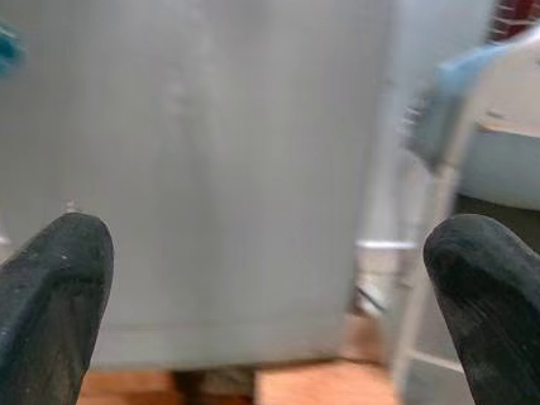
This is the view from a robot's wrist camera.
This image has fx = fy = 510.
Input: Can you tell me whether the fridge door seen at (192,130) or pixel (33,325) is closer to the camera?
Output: Pixel (33,325)
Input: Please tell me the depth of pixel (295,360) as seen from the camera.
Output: 31.2 inches
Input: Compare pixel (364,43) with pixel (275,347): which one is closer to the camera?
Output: Pixel (364,43)
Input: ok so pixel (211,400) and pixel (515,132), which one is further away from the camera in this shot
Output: Pixel (211,400)
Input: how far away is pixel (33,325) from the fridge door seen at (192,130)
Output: 19.7 inches
